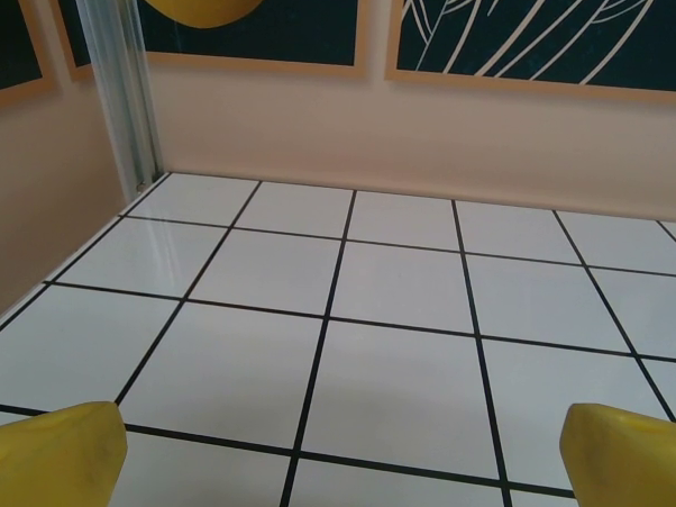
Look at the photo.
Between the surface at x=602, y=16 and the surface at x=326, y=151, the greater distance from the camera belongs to the surface at x=326, y=151.
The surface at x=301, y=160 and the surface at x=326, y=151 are thirty-one millimetres apart.
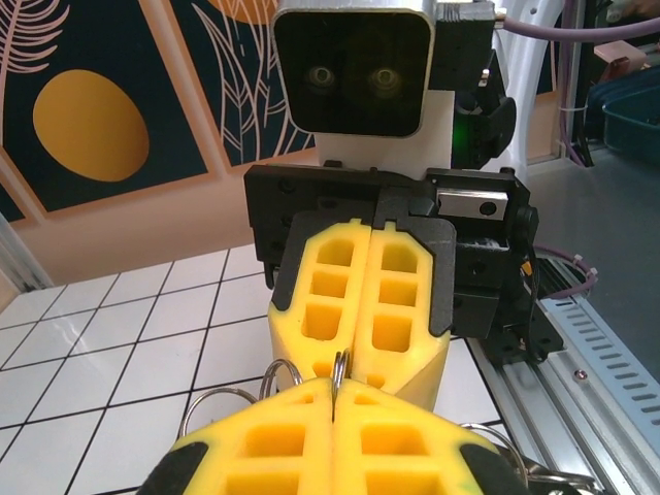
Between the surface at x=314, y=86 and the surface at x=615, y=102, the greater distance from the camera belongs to the surface at x=615, y=102.
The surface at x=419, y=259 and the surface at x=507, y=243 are fifty-two millimetres apart.
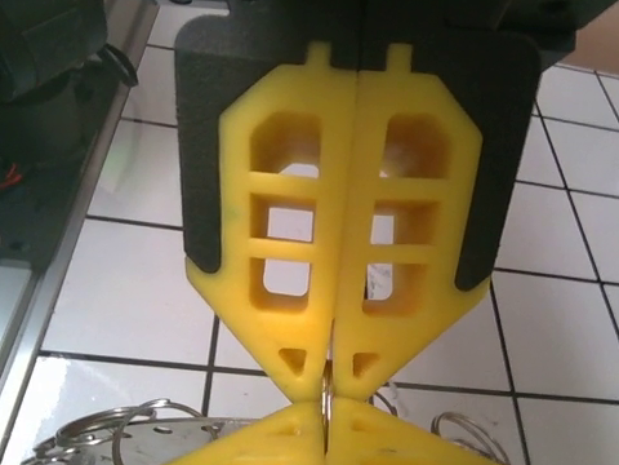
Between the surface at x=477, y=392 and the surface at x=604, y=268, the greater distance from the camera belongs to the surface at x=604, y=268.
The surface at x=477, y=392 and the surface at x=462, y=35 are three hundred five millimetres apart.
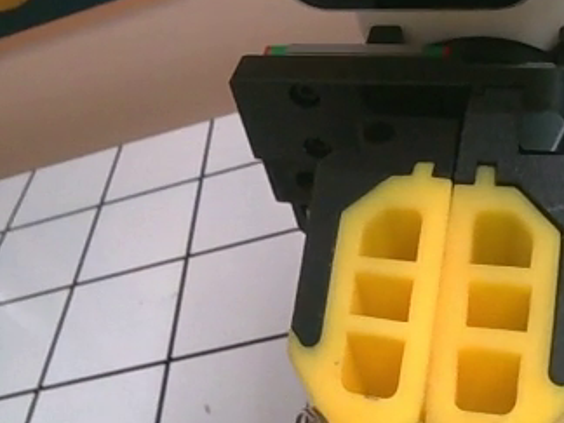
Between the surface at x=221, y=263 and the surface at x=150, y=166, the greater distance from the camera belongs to the surface at x=150, y=166.
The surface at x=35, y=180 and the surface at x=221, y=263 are two hundred ninety-two millimetres apart.
